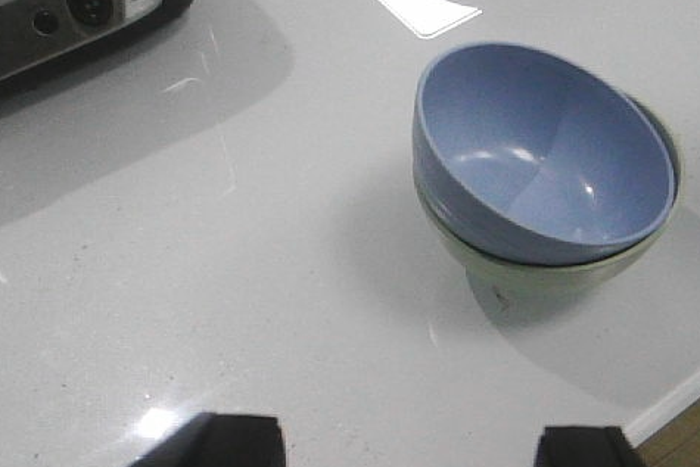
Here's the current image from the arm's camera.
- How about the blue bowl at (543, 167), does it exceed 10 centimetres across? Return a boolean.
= True
